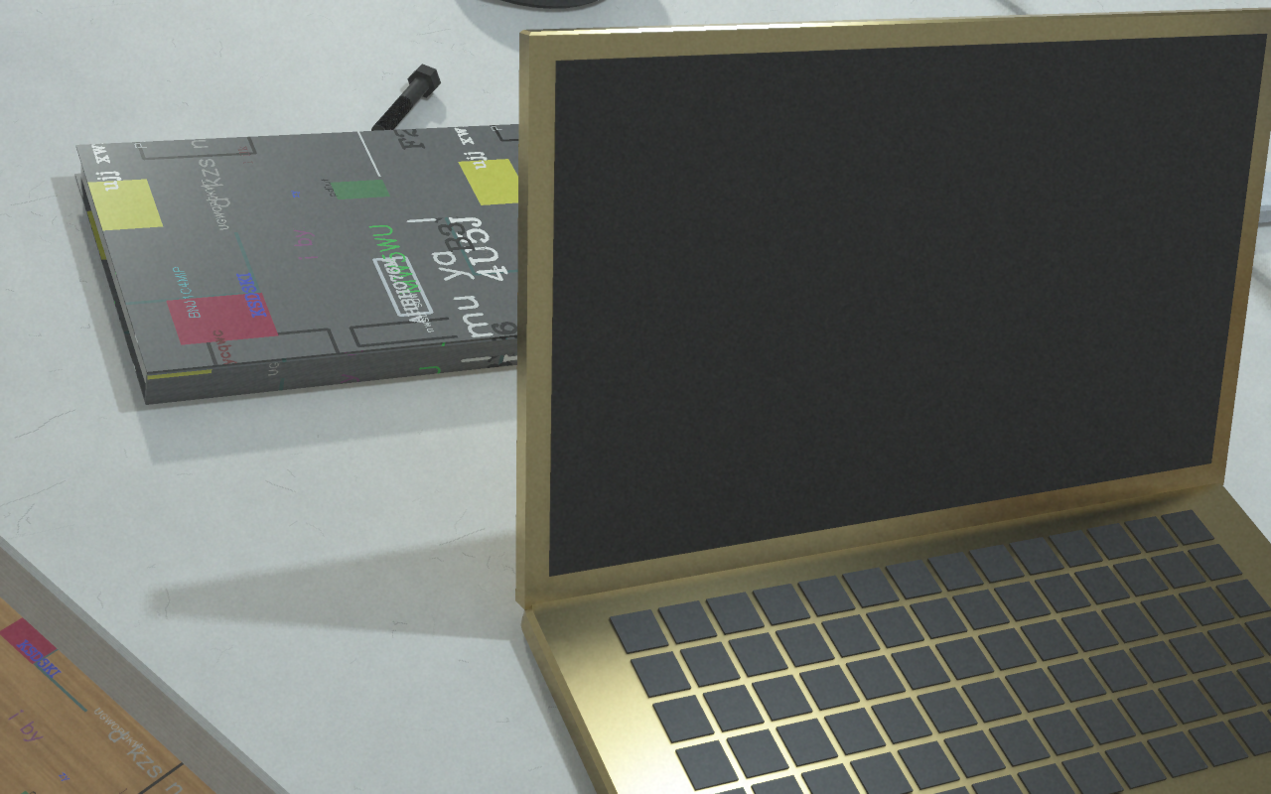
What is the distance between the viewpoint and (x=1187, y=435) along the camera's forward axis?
0.746 metres

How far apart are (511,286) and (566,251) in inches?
6.06

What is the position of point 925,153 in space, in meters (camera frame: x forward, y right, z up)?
(0.648, 0.103, 0.086)

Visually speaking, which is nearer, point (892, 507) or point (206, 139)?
point (892, 507)

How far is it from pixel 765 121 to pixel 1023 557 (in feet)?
0.674

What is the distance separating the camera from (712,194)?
614 mm

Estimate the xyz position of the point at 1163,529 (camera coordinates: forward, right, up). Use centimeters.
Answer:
(73.2, 21.1, -5.3)

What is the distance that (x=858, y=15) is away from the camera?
1.014 m

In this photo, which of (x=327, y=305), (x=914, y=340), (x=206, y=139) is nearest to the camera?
(x=914, y=340)

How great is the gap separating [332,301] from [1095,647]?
0.318 meters

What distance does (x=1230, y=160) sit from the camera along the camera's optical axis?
0.714 metres

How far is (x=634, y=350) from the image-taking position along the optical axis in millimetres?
618

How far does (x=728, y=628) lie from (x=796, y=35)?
0.205m

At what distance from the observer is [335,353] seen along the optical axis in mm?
694

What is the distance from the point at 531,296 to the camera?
23.42 inches

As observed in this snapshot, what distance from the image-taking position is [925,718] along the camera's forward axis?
63.2cm
